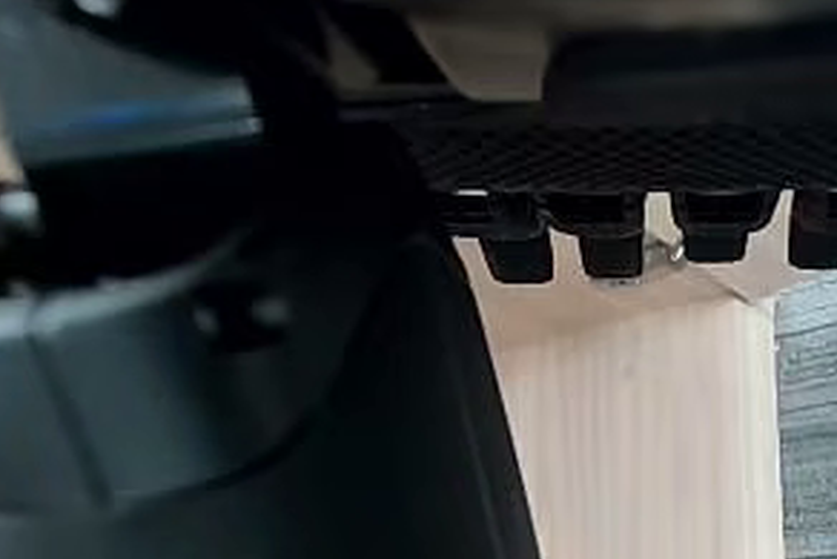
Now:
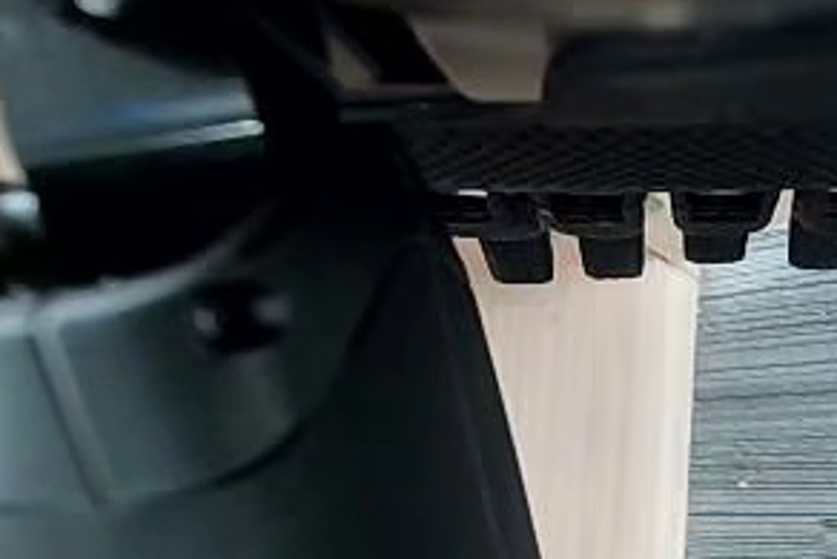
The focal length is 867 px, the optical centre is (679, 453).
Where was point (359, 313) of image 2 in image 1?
on the gripper
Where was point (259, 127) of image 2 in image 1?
on the gripper
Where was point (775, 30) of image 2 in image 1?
on the gripper
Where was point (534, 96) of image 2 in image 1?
on the gripper
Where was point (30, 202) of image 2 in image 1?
on the gripper
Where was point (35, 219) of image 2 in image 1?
on the gripper
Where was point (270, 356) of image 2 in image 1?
on the gripper
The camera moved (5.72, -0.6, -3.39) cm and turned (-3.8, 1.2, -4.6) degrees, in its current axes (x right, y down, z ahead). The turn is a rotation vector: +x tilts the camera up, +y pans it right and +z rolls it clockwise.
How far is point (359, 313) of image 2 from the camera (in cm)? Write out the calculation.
Same point in image 1: it moves with the camera, so can't triangulate
Depth by eye ≈ 5.4 cm
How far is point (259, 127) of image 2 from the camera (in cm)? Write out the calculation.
Same point in image 1: it moves with the camera, so can't triangulate
Depth by eye ≈ 5.0 cm
